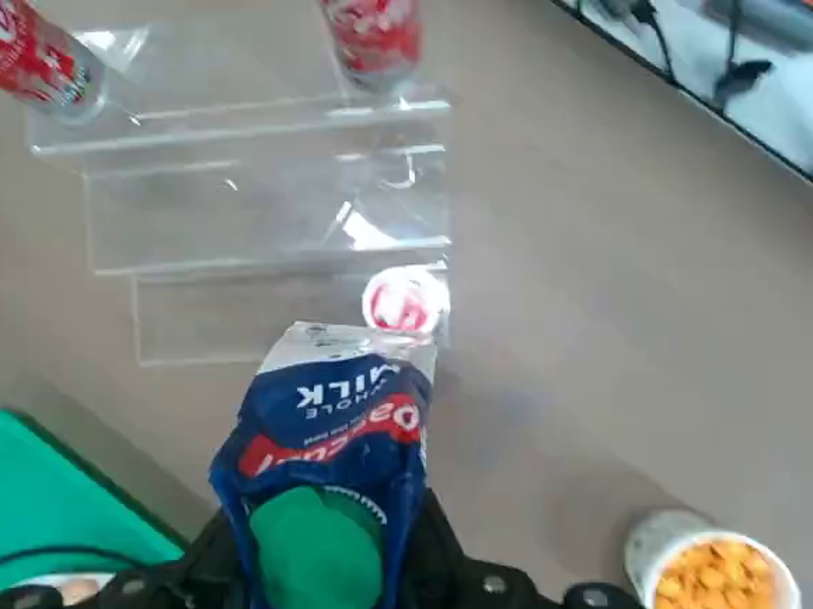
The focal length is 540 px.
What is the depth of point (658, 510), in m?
0.50
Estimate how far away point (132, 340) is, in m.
0.53
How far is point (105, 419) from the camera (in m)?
0.54
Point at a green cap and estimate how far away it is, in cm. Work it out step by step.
Location: (318, 538)
Edges: (259, 562), (381, 555)
Span in pixels = √((381 − 259)² + (562 − 555)²) = 122 px
True span ≈ 2.5 cm
Distance = focal length × true span / span in pixels = 540 × 2.5 / 122 = 11.1 cm
